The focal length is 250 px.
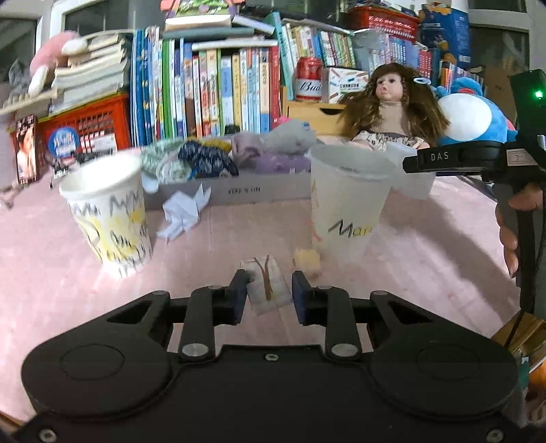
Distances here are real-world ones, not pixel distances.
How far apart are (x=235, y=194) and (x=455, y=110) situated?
479mm

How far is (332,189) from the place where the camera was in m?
0.186

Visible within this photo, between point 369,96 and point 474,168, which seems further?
point 369,96

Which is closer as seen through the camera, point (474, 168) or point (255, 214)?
point (474, 168)

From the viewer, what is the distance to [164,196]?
0.282 m

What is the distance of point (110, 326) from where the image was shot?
2.44 inches

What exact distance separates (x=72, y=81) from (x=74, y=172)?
1.442 ft

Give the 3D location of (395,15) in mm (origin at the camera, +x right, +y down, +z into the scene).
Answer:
(370, -598, 516)

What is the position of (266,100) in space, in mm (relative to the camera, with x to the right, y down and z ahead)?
(-13, -288, 596)

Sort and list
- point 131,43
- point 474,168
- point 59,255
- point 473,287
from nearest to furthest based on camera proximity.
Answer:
point 474,168 → point 473,287 → point 59,255 → point 131,43

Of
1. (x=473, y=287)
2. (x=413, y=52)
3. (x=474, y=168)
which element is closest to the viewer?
(x=474, y=168)

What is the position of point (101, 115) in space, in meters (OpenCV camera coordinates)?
(-0.390, -0.228, 0.457)

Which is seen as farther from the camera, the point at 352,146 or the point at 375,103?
the point at 375,103

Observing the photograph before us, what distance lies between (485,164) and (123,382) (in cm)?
23.1

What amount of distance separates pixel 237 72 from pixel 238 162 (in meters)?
0.327

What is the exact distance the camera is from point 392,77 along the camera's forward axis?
1.488ft

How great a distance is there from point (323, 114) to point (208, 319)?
62.5 centimetres

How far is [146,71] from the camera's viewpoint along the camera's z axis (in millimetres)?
459

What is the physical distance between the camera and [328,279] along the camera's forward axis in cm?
20.4

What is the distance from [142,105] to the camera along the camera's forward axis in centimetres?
50.0

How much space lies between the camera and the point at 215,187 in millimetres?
289

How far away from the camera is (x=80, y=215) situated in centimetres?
15.4

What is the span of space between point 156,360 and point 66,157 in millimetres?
673
